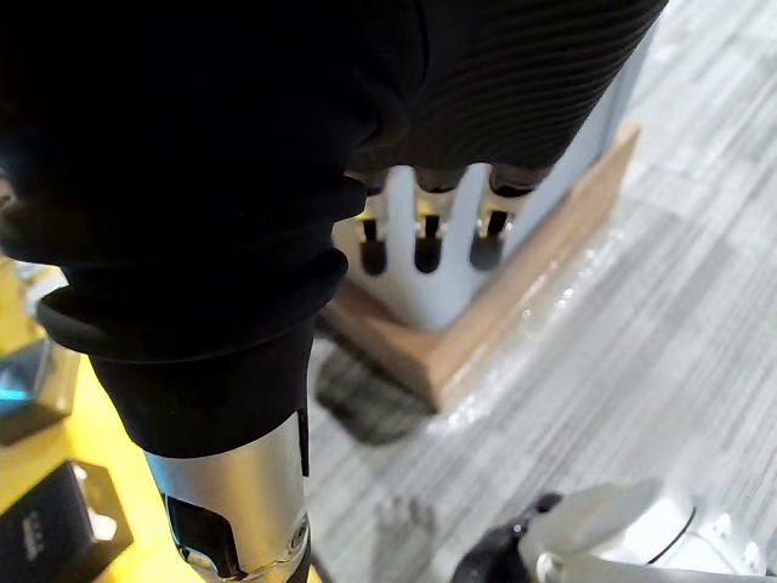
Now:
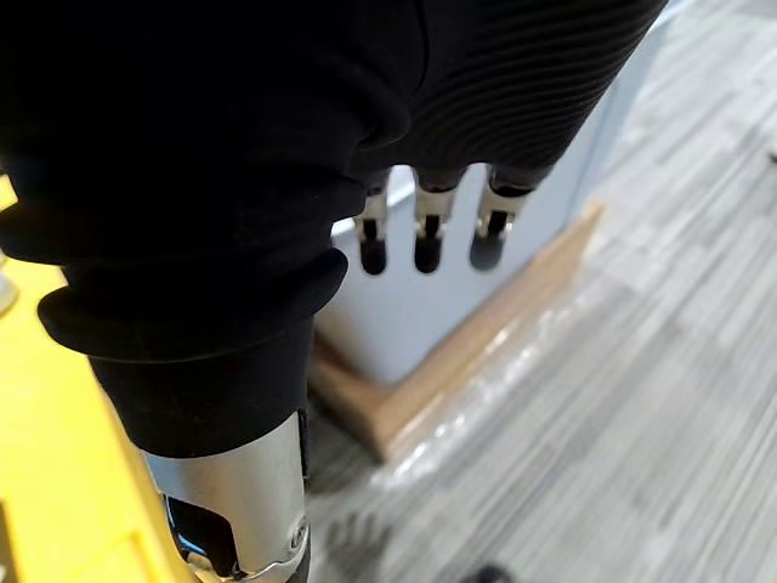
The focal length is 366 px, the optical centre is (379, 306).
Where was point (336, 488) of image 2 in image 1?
[395, 438]
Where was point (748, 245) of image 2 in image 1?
out of view
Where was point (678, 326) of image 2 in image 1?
[728, 248]
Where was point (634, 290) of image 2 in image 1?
[678, 217]
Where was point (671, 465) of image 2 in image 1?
[731, 387]
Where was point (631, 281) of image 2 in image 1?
[675, 207]
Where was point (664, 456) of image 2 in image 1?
[723, 378]
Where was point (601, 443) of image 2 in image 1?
[655, 373]
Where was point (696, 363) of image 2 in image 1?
[750, 284]
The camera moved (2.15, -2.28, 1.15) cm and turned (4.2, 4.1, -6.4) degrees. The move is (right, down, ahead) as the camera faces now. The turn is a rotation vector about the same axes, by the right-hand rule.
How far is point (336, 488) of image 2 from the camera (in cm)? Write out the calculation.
Same point in image 1: (395, 438)
Lens distortion: small
Corrected for the turn = (395, 438) rotated by (-4.2, -4.1, 6.4) degrees = (352, 469)
Disparity in y = 469 - 488 = -19 px
Pixels from centre = 469 - 306 = 163 px
Depth = (focal length * move down - pixels from centre * move ahead) / disparity = (366 * (-2.28) - 163 * 1.15) / (-19) = (-834.48 - 187.45) / (-19) = -1021.93 / (-19) = 53.8 cm
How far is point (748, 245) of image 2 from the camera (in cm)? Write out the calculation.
Same point in image 1: out of view, so can't triangulate
Depth ≈ 72.1 cm
